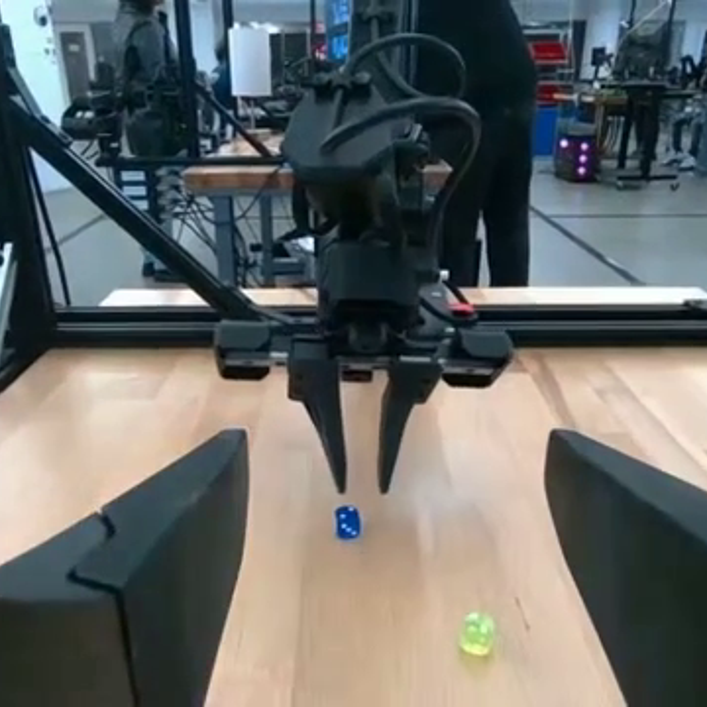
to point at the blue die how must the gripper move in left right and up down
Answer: 1cm to the left and 17cm down
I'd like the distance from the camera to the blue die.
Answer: 38cm
